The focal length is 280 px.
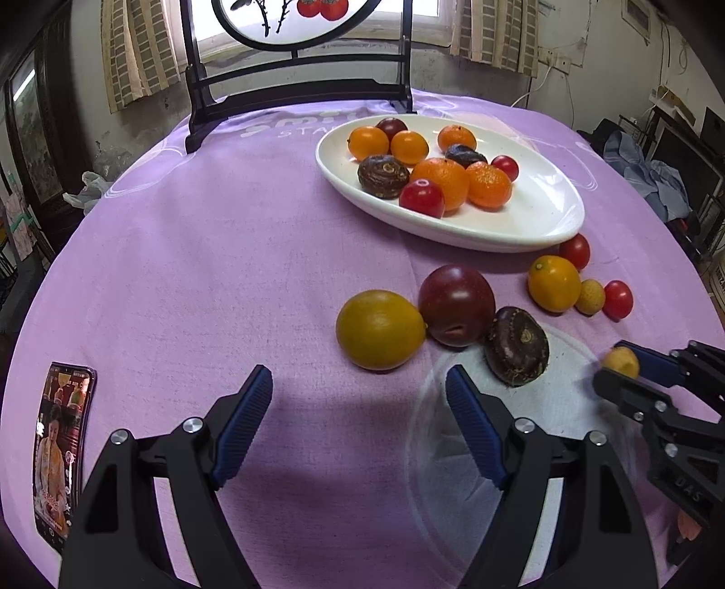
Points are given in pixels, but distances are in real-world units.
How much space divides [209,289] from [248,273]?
1.15 inches

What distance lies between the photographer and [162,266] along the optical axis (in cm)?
18.0

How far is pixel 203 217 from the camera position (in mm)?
214

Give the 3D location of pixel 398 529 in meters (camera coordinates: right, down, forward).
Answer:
(0.017, 0.101, 0.090)

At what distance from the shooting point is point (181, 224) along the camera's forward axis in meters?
0.209

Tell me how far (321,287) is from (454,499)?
13.8 cm

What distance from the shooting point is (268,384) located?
111mm

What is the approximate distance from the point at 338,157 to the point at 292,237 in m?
0.104

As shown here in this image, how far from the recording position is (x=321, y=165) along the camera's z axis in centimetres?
19.2

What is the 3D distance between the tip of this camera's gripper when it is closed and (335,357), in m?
0.016

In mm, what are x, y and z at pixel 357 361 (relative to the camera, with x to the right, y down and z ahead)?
(0, 29, 126)

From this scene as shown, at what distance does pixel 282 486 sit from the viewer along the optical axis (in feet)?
0.335

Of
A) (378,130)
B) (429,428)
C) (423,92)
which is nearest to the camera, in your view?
(429,428)

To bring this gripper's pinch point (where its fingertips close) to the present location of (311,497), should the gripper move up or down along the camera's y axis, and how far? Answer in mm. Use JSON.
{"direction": "down", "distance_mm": 53}

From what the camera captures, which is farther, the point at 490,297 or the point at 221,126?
the point at 221,126

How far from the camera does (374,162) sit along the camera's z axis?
0.204 meters

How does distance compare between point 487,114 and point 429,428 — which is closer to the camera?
point 429,428

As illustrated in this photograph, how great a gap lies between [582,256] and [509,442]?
182 mm

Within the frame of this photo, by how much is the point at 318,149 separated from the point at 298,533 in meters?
0.264

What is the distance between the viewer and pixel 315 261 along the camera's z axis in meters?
0.181

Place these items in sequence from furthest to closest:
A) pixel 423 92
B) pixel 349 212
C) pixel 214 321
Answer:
pixel 423 92, pixel 349 212, pixel 214 321

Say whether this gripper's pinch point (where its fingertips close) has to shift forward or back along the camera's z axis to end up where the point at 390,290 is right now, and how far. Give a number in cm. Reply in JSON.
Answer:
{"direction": "forward", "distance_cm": 3.6}

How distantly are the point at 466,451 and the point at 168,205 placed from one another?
32.3cm

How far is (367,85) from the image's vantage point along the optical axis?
0.351 metres

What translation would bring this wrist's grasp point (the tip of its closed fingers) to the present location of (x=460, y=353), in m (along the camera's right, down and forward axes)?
(0.056, -0.005, 0.011)

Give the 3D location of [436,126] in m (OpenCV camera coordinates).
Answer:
(0.099, -0.220, 0.296)

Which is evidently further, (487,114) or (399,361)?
(487,114)
